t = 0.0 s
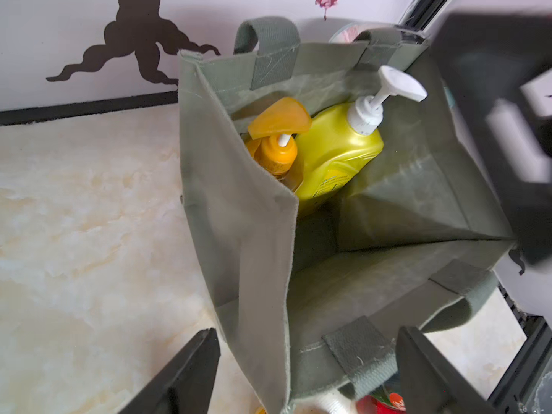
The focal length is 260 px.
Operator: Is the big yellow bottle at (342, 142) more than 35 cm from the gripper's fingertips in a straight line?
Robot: no
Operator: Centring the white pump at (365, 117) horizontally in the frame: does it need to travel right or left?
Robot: left
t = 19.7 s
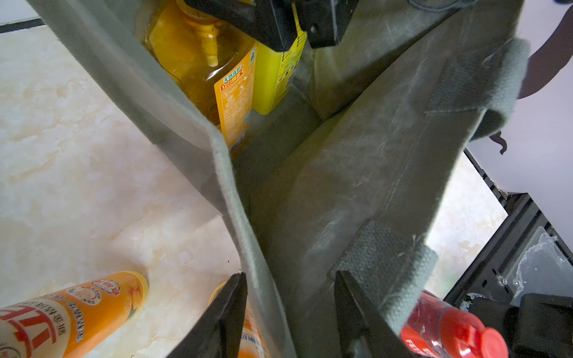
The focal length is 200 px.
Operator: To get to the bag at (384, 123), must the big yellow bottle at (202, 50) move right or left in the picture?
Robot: right
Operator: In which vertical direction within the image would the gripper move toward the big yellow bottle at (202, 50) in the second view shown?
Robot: up
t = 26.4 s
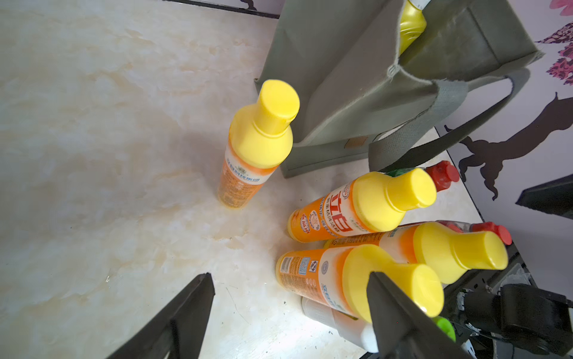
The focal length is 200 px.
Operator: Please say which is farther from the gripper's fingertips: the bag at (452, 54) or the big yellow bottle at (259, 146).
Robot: bag
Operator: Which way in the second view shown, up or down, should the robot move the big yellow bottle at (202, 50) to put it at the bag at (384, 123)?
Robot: down
